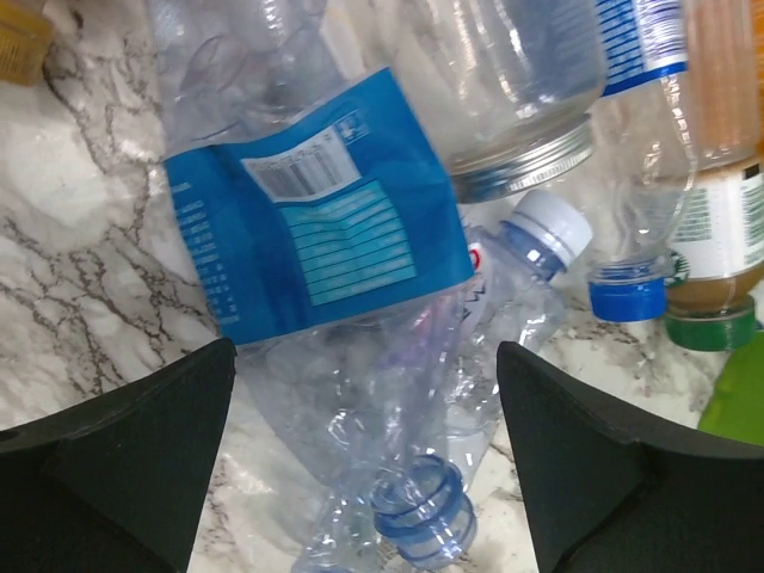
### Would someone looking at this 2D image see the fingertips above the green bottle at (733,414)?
yes

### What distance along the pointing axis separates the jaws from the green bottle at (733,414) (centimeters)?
4.3 cm

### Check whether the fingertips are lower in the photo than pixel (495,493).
no

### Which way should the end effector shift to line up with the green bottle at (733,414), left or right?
right

